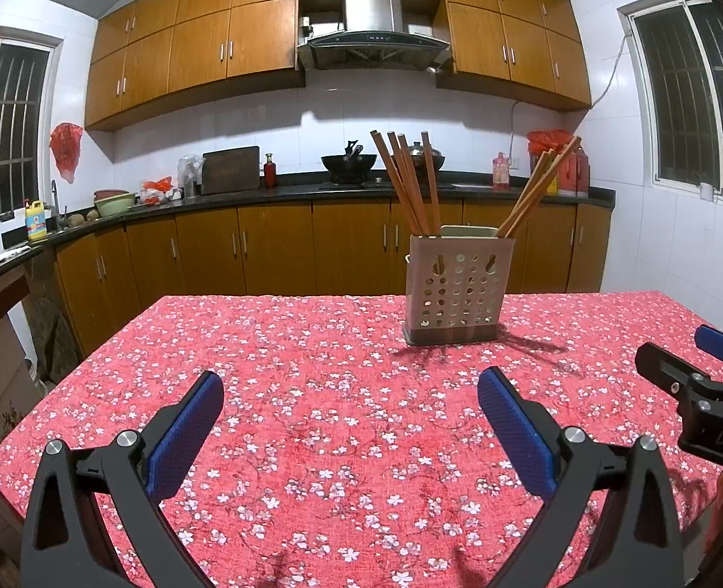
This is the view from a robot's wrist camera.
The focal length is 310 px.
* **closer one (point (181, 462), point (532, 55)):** point (181, 462)
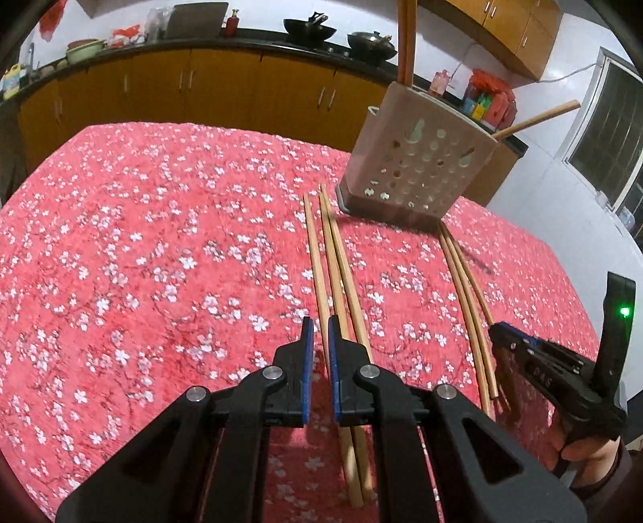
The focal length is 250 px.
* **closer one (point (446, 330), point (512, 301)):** point (446, 330)
